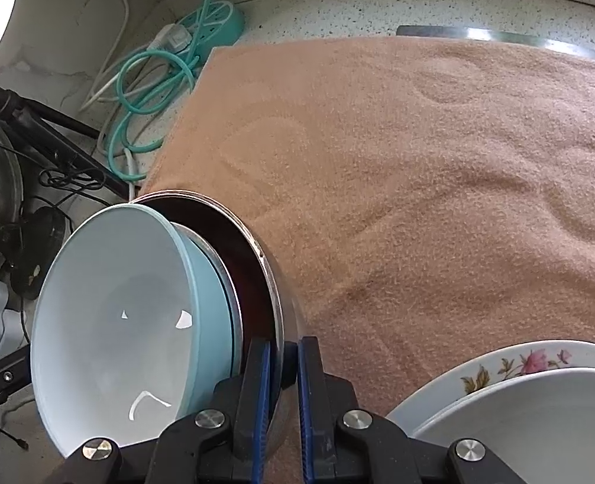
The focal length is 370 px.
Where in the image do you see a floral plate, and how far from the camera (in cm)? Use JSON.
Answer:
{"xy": [517, 363], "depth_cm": 13.8}

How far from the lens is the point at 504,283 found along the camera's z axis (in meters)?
0.175

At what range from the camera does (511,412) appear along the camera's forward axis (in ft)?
0.393

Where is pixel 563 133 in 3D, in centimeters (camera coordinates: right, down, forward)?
(17.6, -7.3, 18.7)

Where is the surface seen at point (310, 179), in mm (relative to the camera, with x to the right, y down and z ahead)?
(9, -42, 246)

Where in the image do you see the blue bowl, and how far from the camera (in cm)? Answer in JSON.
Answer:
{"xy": [126, 315], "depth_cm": 15.6}

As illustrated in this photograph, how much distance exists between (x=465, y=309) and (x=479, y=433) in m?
0.072

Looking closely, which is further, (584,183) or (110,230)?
(584,183)

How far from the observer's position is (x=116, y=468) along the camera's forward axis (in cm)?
5.9

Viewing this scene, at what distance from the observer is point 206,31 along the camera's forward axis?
0.399 meters

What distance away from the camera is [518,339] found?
0.534ft

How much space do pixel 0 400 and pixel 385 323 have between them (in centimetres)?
20.6

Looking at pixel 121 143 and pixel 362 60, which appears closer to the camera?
pixel 362 60

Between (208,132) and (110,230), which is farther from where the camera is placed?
(208,132)

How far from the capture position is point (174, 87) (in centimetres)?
40.6

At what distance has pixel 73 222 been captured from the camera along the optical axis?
40.2cm

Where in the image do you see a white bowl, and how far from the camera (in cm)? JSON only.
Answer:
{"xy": [559, 458], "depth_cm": 11.9}

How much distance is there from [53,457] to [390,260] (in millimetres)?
405

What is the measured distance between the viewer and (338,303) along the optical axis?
207 millimetres

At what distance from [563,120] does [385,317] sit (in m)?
0.181
